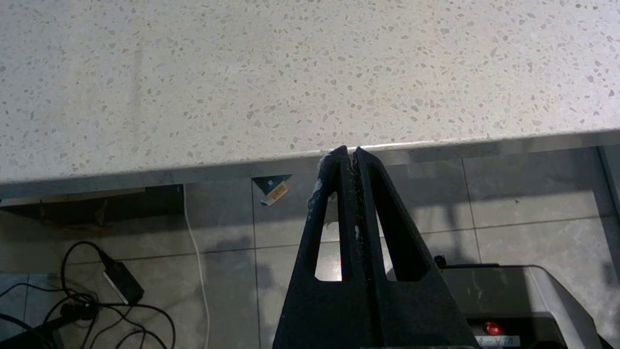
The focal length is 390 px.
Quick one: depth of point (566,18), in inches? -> 10.3 in
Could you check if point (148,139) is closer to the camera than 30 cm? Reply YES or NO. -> YES
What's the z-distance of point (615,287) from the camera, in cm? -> 99.3 cm
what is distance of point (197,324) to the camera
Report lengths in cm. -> 102.0 cm
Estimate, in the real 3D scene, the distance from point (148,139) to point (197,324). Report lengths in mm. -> 899 mm
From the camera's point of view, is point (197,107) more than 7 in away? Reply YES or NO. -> YES
